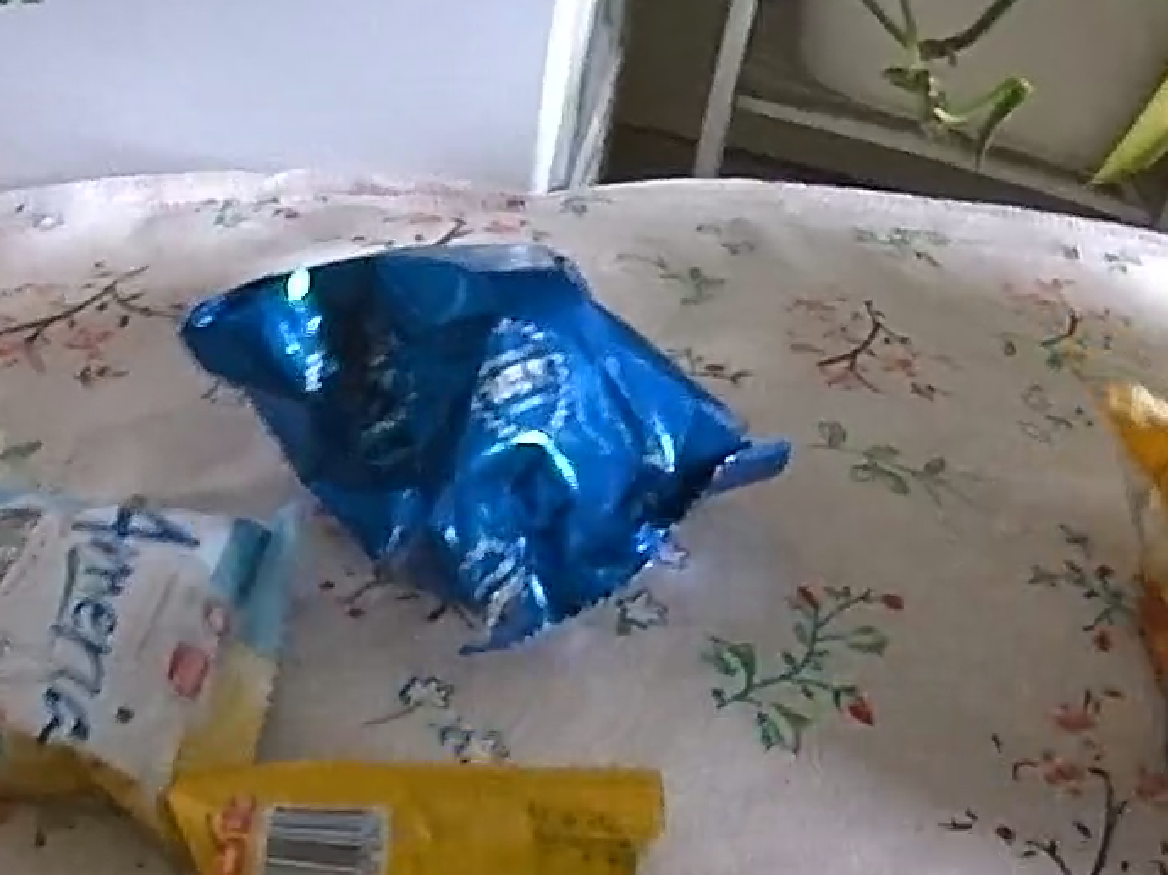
**To end up at the pale blue Ameria packet at (22,654), should the crumpled blue foil bag at (478,452) be nudged left or right?**
left

**Is a finger opening of 0.2 m wide enough for the crumpled blue foil bag at (478,452)? (Y/N)**
Y

**With respect to the picture, does the pale blue Ameria packet at (22,654) head down or up to reach the crumpled blue foil bag at (478,452)?**
up

